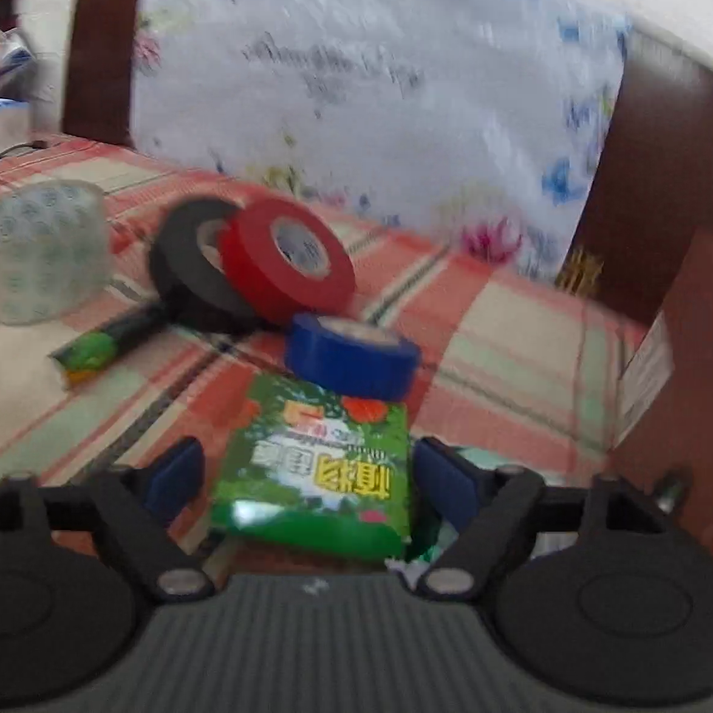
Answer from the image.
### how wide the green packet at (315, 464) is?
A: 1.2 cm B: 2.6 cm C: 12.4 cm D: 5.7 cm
D: 5.7 cm

